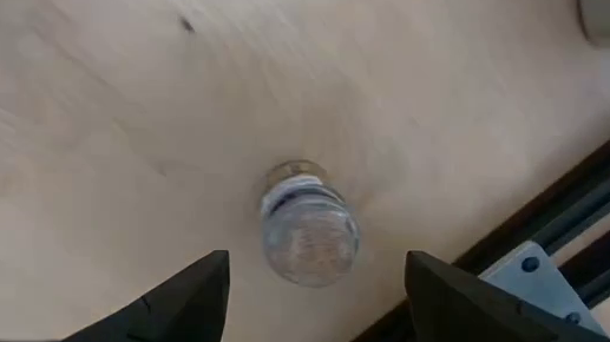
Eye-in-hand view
Operator: distance camera the small round jar
(Unit: cm)
Robot: Estimated at 14.5cm.
Operator: distance camera the black frame rail
(Unit: cm)
Robot: Estimated at 19.8cm.
Operator: Left/right offset of the black frame rail with respect to the end effector? (Unit: cm)
Robot: About 13.8cm to the right.
